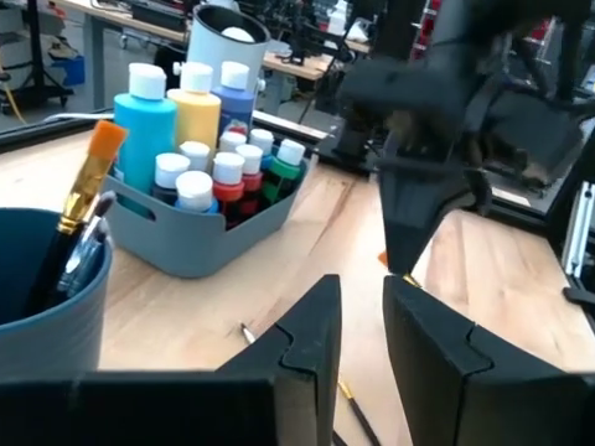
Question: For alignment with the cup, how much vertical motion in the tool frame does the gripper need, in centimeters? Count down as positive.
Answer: 4.2

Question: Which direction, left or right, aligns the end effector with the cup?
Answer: left

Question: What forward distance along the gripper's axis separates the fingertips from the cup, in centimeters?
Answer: 3.3

